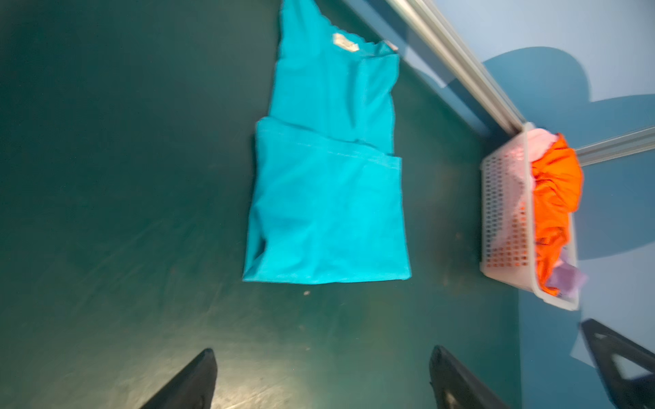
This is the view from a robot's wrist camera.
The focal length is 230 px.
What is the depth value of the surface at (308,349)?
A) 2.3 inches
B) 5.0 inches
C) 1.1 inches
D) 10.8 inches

D

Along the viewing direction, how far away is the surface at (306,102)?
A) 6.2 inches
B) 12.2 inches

B

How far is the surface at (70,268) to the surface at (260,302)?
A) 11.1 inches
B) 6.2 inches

B

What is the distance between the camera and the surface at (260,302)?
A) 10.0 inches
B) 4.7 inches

A

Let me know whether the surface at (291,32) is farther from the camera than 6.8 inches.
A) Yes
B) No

A

